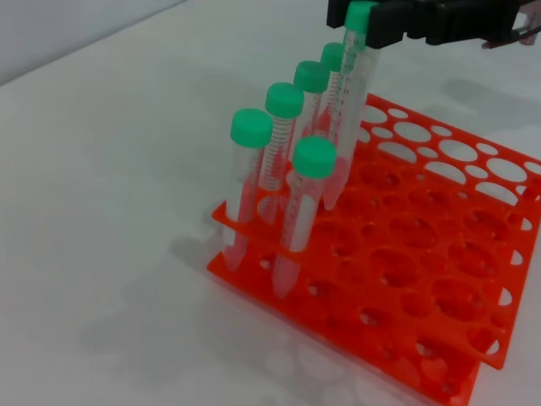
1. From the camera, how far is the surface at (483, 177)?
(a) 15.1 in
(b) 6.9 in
a
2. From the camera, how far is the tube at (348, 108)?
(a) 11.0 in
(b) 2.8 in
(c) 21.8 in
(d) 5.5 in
a
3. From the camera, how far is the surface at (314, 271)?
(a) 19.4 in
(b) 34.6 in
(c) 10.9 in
c
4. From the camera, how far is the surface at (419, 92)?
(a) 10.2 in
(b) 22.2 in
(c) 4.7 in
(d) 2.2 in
b
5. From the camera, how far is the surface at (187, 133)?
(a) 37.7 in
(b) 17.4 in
b
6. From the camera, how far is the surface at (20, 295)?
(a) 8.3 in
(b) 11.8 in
b
